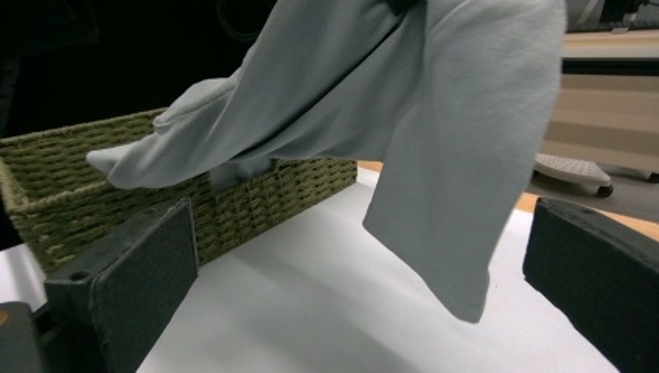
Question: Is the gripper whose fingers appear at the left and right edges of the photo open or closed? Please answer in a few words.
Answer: It is open

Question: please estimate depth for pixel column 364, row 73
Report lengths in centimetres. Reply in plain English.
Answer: Looks like 21.0 centimetres.

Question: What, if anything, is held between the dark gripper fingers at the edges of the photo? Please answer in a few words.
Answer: Nothing is gripped

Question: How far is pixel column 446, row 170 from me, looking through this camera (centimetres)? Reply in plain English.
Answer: Approximately 16.5 centimetres.

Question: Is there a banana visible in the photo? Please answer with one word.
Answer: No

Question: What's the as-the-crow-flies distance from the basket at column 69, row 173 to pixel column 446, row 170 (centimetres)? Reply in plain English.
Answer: It's about 51.4 centimetres.

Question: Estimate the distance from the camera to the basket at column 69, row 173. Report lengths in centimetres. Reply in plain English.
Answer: It's 46.4 centimetres away.

